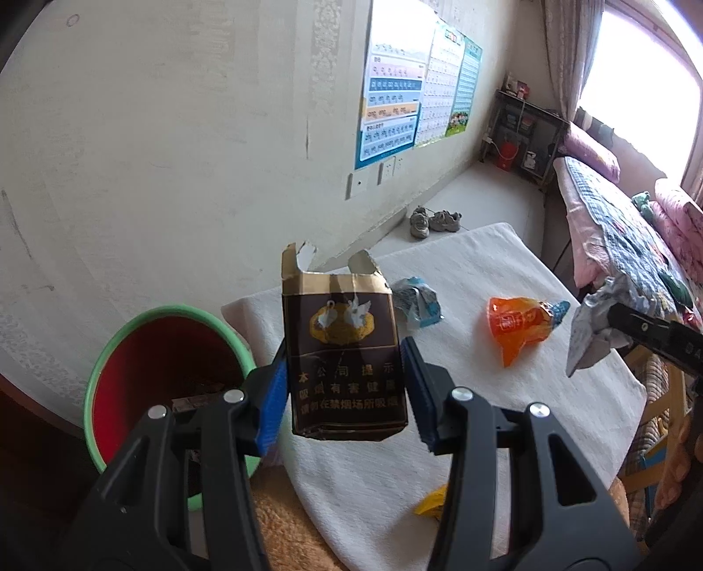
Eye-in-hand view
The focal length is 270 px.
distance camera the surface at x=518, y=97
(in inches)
about 67.7 inches
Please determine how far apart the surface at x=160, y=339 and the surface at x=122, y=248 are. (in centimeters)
about 17.7 centimeters
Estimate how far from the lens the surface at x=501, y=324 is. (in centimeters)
about 31.8 centimeters
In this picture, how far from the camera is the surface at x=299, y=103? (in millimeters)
about 470 millimeters
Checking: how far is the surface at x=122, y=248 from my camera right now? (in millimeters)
about 324 millimeters
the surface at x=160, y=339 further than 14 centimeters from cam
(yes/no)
yes
